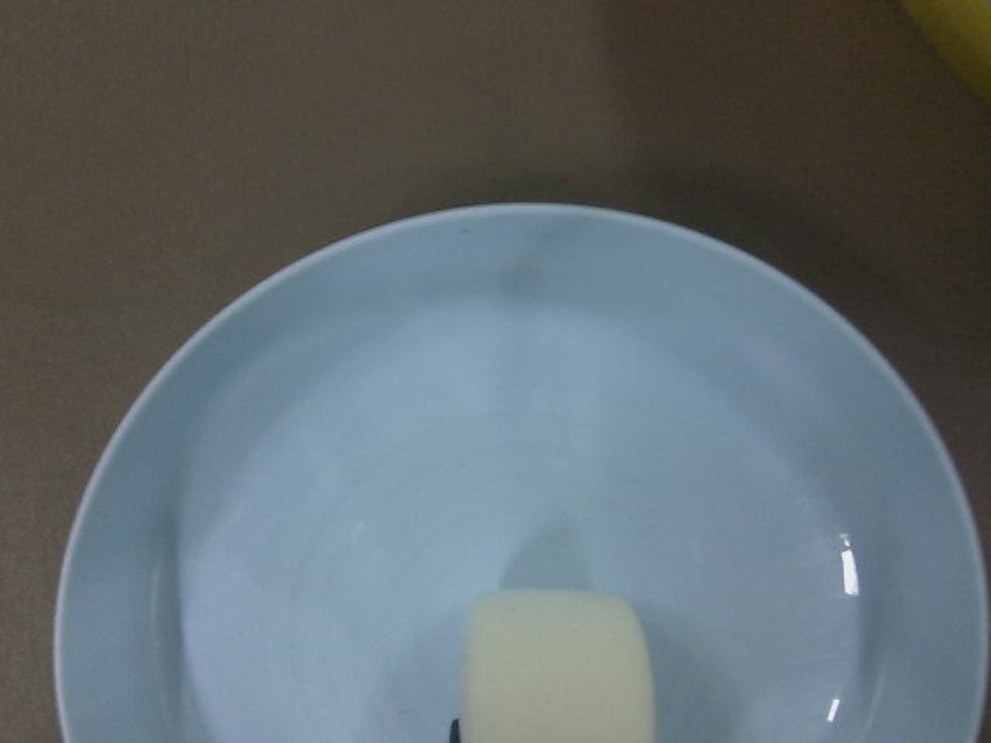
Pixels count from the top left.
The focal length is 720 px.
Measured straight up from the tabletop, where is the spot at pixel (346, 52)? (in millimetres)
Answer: roughly 0 millimetres
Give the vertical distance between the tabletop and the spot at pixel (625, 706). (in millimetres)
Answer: roughly 57 millimetres
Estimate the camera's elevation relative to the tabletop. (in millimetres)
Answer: roughly 158 millimetres
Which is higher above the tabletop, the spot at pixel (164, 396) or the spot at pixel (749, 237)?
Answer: the spot at pixel (164, 396)
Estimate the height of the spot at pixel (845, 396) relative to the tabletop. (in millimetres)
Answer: roughly 17 millimetres
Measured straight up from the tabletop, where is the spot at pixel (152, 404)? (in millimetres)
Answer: roughly 23 millimetres
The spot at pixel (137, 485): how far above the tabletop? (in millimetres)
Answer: roughly 17 millimetres
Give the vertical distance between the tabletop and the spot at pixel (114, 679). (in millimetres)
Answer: roughly 16 millimetres
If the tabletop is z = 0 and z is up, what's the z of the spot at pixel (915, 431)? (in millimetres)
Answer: roughly 22 millimetres
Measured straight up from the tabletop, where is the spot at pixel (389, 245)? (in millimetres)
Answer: roughly 21 millimetres
